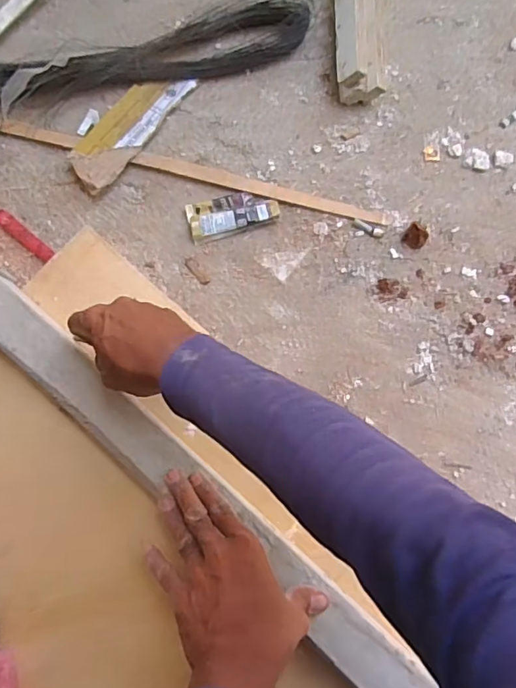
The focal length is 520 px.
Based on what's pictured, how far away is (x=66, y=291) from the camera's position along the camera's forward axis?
1.906ft

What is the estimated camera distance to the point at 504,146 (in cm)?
67.4

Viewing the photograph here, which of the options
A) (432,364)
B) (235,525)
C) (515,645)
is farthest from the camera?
(432,364)

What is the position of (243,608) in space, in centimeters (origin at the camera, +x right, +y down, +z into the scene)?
(-1.1, 20.5, 41.5)

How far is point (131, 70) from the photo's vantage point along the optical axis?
0.680m

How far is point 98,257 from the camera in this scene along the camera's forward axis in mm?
579

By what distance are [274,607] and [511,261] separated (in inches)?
19.60

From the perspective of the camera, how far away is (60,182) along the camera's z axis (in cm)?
67.8

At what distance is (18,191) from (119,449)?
15.18 inches

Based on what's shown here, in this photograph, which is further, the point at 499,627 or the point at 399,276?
the point at 399,276

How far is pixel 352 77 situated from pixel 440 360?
0.373 m

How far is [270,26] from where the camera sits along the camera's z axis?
2.219ft

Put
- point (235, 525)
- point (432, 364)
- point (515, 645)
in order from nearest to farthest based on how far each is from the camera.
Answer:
point (515, 645), point (235, 525), point (432, 364)

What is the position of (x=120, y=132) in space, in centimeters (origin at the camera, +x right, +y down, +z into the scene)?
(-18.1, -27.8, 67.7)

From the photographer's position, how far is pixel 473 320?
0.652 meters

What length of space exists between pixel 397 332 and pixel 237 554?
1.112ft

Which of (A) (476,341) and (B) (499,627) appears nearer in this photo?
(B) (499,627)

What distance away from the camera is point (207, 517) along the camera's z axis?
47.9 centimetres

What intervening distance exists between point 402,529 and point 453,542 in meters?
0.025

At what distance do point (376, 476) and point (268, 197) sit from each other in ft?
1.514

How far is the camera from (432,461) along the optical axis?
2.062ft

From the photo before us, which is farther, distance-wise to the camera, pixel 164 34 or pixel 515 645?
pixel 164 34

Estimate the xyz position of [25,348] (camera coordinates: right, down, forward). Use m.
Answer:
(-0.233, 0.004, 0.526)
